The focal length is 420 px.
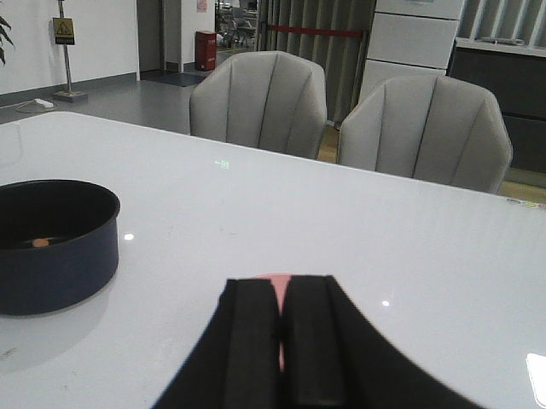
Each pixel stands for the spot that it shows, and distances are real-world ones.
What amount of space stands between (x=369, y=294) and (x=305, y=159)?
1.568 ft

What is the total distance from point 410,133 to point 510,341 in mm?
915

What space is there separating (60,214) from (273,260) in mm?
289

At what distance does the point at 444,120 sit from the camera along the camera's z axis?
1256mm

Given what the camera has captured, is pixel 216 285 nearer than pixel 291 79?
Yes

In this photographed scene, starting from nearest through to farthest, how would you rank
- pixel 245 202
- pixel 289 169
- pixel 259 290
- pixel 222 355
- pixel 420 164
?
pixel 222 355 < pixel 259 290 < pixel 245 202 < pixel 289 169 < pixel 420 164

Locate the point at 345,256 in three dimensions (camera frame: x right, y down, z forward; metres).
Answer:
(0.106, 0.088, 0.597)

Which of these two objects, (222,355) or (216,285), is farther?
(216,285)

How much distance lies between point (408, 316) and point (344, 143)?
2.712 ft

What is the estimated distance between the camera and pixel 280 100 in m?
1.43

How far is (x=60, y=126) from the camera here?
1.02m

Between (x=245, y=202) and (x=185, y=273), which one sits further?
(x=245, y=202)

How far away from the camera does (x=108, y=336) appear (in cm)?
42.3

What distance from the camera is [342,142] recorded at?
49.75 inches

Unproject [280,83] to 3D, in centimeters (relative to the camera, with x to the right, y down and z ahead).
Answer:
(3.3, -38.1, 143.4)

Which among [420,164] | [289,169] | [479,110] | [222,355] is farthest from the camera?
[420,164]

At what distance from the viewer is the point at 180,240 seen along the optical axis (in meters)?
0.59

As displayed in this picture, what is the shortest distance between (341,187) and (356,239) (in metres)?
0.20

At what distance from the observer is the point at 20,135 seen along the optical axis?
93.4 cm

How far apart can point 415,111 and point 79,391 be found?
118.5 centimetres

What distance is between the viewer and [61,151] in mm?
876

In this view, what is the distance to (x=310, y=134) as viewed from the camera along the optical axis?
133.0 cm

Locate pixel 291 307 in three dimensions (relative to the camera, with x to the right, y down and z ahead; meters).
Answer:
(0.005, 0.027, 0.102)
